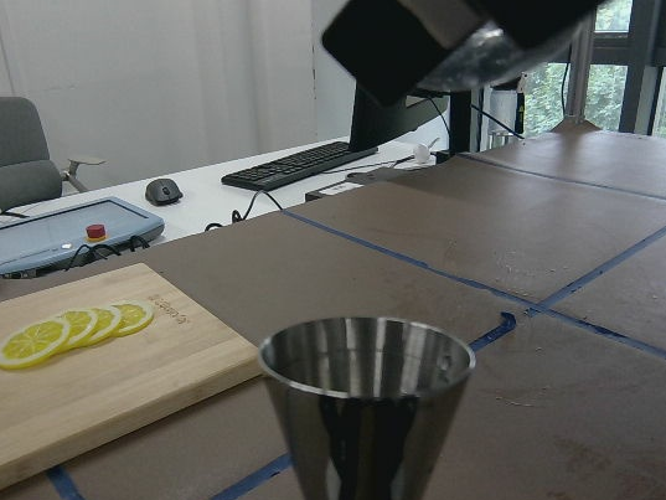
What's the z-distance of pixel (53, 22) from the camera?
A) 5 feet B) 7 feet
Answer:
B)
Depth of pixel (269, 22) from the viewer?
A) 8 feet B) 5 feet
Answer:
A)
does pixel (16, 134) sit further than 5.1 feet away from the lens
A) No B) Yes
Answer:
B)
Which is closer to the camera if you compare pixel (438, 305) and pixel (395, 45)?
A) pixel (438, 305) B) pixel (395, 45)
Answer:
B)
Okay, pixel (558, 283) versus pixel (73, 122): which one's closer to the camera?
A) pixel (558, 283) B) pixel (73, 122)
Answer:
A)
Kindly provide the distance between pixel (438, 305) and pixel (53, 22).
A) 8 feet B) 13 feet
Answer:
A)
